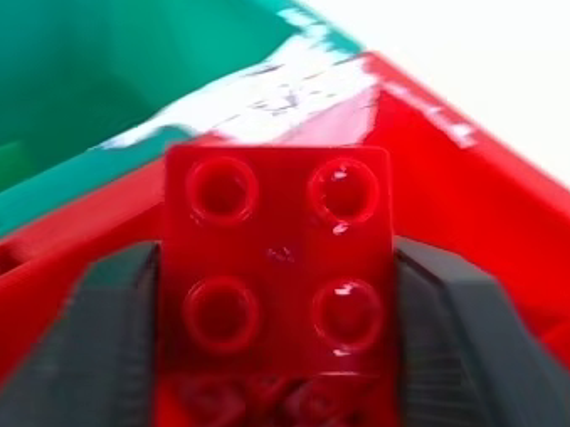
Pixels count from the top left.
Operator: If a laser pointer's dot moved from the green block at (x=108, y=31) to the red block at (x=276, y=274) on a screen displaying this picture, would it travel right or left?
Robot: right
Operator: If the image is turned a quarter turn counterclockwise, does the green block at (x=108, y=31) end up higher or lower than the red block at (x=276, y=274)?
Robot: lower
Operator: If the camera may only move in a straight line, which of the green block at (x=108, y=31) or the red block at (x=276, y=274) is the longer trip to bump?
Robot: the green block
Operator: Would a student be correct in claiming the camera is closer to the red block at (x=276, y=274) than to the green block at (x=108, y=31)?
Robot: yes
